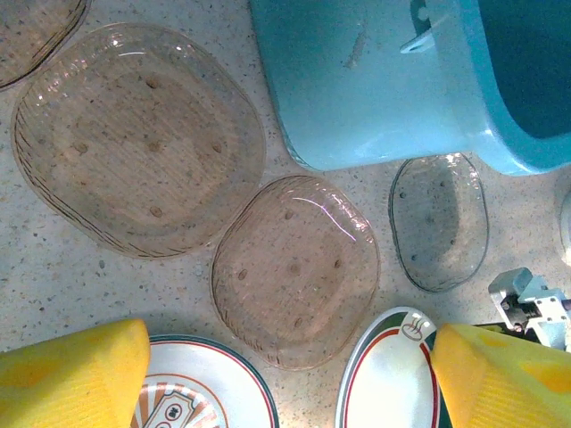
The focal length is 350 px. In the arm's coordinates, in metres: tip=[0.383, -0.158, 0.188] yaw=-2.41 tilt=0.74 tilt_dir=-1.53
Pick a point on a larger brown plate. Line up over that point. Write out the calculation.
Larger brown plate: at (137, 138)
Going straight down, the gripper lands at: (169, 278)
Gap right in the picture ~ -0.024 m
Gap up in the picture ~ 0.097 m
Picture right, in the arm's axes = (cos(yaw), sin(yaw)) = (cos(-2.41), sin(-2.41)) = (-0.744, -0.668)
Picture up, in the arm's axes = (-sin(yaw), cos(yaw)) = (0.668, -0.744)
Move = gap right * picture right + gap up * picture up = -0.024 * (-0.744, -0.668) + 0.097 * (0.668, -0.744) = (0.083, -0.056) m
New position = tip + move = (0.383, -0.158) + (0.083, -0.056) = (0.466, -0.214) m
Length of the move = sqrt(0.083**2 + (-0.056)**2) = 0.100 m
Lined up already (within 0.02 m)? 0.100 >= 0.02, so no
